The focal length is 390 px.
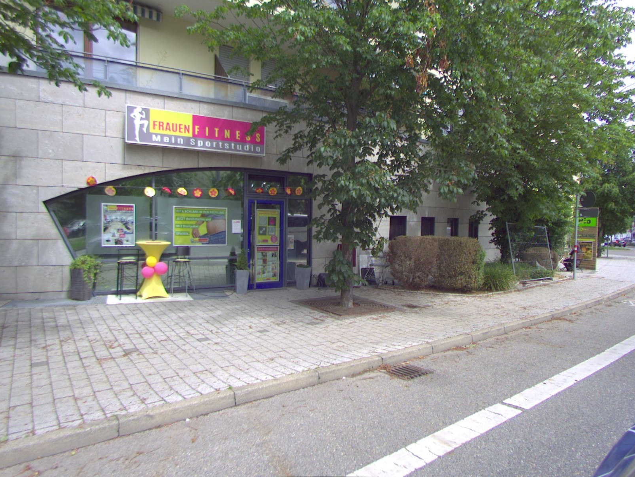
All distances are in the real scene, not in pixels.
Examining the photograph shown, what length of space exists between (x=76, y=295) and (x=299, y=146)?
5.25m

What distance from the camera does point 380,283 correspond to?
10.7m

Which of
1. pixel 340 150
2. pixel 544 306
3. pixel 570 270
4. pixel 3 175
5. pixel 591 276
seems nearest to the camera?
pixel 340 150

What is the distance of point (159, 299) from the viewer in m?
8.04

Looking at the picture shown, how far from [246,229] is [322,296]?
8.09ft

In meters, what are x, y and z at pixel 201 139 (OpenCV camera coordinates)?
(-2.56, -2.11, 8.77)

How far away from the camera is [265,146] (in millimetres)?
9537

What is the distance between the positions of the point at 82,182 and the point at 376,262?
25.0 feet

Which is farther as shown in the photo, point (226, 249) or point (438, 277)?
point (438, 277)

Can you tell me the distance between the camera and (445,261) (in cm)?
1028

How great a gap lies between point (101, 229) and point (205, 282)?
250 cm

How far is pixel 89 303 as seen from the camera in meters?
7.49

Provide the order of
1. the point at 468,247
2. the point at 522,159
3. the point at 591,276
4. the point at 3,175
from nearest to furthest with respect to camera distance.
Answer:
the point at 3,175 < the point at 468,247 < the point at 522,159 < the point at 591,276

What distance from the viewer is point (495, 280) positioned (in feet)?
36.5

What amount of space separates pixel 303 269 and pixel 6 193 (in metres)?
6.23

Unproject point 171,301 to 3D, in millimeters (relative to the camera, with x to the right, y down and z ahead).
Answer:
(-2919, 1204, 7950)

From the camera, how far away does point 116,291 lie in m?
8.42

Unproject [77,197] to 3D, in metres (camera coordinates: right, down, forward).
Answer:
(-4.90, -0.81, 8.15)

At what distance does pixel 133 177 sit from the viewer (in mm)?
8518

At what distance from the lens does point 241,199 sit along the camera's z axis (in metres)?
9.67

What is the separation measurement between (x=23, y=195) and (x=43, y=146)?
982 millimetres

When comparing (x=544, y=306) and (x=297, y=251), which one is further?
(x=297, y=251)

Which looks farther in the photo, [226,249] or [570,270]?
[570,270]
